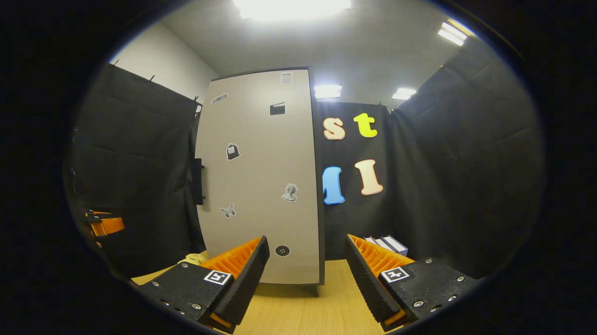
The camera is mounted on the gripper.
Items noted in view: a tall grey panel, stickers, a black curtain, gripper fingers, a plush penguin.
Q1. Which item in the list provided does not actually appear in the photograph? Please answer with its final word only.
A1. Penguin

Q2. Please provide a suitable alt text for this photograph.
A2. A wide-angle view shows a two-fingered gripper facing a tall grey panel decorated with stickers, with colourful letter shapes on a black curtain beside it.

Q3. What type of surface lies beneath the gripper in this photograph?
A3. A light, wood-toned surface lies beneath the gripper.

Q4. So which is further, the spot at pixel x=372, y=189 or the point near x=264, y=183?
A4. The spot at pixel x=372, y=189.

